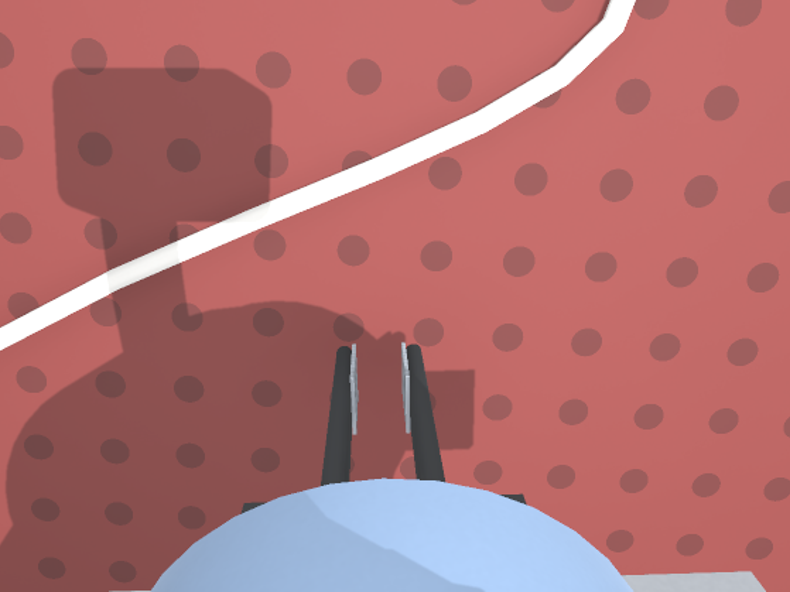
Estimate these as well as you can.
Are you pointing at the spot at (698, 496) closely enough that the miss is under 5 centimetres? Write 1 for yes and 0 for no. 0
How far to go forward till I'm level with the spot at (698, 496)? 1.1 centimetres
What move in the plane perpendicular to the gripper's axis makes the tool tip face the spot at (14, 297) head-on? left by 9.5 centimetres; up by 1.5 centimetres
Determine the axial distance between the fingertips and the spot at (14, 297). 1.2 centimetres
